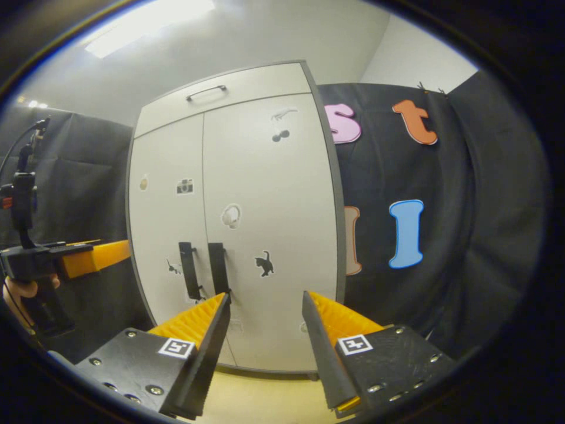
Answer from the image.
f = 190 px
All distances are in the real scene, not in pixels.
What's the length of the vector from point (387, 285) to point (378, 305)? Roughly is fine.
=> Roughly 13 cm
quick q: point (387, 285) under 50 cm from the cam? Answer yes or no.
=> No
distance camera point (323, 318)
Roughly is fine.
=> Roughly 10 cm
